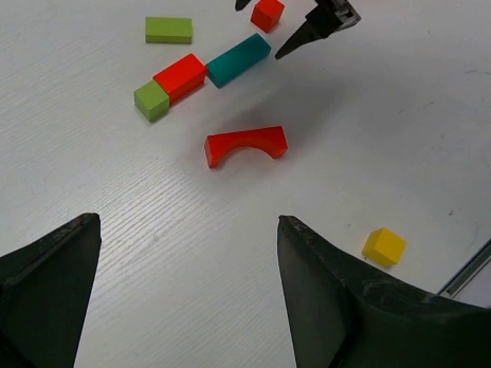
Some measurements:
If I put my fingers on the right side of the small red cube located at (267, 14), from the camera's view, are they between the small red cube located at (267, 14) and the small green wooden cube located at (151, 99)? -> No.
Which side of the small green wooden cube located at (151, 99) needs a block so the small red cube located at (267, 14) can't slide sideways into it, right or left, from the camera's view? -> Right.
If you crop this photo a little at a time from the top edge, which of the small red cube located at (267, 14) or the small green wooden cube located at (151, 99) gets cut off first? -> The small red cube.
